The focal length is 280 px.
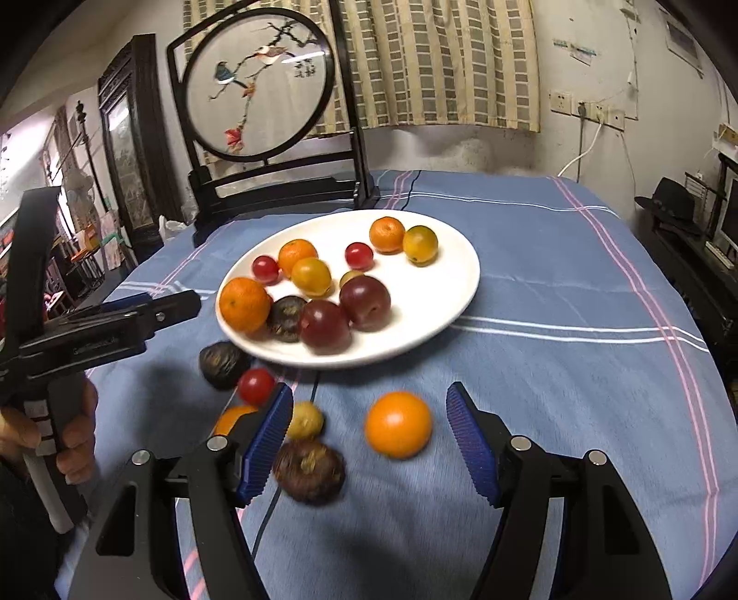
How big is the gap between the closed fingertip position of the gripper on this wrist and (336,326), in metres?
0.08

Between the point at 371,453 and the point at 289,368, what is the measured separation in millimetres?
99

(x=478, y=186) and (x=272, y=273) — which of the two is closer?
(x=272, y=273)

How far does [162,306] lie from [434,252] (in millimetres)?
249

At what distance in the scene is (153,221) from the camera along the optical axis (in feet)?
4.03

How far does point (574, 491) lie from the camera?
5.5 centimetres

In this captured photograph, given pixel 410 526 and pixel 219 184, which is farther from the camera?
pixel 219 184

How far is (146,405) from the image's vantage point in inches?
7.79

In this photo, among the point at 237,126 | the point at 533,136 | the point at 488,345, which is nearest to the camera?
the point at 488,345

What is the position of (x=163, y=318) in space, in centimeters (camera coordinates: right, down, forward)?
(-12.2, 0.2, 13.4)

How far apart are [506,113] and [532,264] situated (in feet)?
2.47

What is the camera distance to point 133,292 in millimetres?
374

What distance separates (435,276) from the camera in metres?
0.28

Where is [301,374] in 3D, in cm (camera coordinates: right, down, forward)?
(-5.4, 4.6, 21.2)

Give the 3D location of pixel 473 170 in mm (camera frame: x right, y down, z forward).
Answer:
(400, -556, 950)

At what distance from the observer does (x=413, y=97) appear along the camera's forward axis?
2.426ft

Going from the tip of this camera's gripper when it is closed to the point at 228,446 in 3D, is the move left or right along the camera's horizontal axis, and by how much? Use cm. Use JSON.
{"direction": "left", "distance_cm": 4.3}

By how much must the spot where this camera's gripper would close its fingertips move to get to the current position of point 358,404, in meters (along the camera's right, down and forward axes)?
(-0.009, 0.025, 0.057)

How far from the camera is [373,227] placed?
313 millimetres

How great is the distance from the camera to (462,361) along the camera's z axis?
0.665 ft

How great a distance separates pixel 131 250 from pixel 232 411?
2031 millimetres

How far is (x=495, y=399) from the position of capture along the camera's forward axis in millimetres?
173

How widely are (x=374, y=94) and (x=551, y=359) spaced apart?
38.85 inches

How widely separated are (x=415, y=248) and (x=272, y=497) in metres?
0.25

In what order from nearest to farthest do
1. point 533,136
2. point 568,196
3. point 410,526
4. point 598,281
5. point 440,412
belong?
point 410,526
point 440,412
point 598,281
point 568,196
point 533,136

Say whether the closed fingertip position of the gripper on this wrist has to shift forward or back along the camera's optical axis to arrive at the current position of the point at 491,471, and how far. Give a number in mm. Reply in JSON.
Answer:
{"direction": "back", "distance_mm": 62}

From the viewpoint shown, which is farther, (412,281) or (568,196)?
(568,196)
